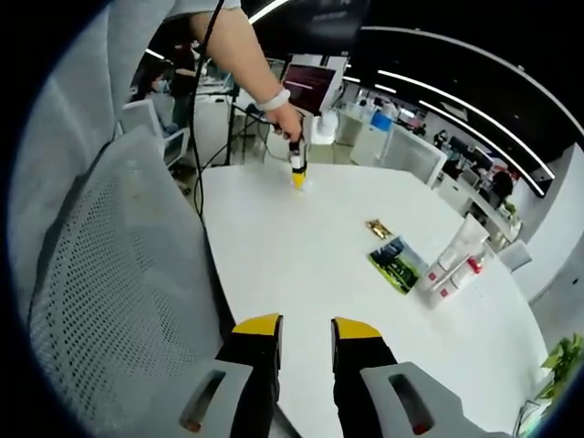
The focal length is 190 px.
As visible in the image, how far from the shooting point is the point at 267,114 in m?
0.358

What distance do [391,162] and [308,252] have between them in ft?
3.870

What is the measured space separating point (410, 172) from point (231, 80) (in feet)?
4.688

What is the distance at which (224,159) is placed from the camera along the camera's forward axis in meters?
1.677

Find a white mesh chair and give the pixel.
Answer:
[109,301]

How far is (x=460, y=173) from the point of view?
1746 mm

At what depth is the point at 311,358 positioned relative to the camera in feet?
0.699

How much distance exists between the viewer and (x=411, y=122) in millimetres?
4343

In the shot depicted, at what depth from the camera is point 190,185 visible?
142.1 centimetres

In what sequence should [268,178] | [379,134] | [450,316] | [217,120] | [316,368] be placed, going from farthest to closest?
[379,134]
[217,120]
[268,178]
[450,316]
[316,368]

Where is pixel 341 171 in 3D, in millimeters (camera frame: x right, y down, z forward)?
(141, -216, 694)

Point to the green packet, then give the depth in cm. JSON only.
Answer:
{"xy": [399, 263], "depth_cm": 38.3}

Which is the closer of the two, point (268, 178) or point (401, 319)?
point (401, 319)

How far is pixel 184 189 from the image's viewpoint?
1.356m

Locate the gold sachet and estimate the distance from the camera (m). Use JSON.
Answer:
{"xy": [379, 226], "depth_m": 0.474}

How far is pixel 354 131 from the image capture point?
3382 millimetres

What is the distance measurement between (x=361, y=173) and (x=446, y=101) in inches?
216.86

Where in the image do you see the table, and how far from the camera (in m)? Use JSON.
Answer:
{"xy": [301, 246], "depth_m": 0.358}

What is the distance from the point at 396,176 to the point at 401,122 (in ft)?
16.989

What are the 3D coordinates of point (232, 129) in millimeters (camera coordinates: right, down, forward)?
(-597, -827, 1373)

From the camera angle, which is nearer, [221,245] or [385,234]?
[221,245]
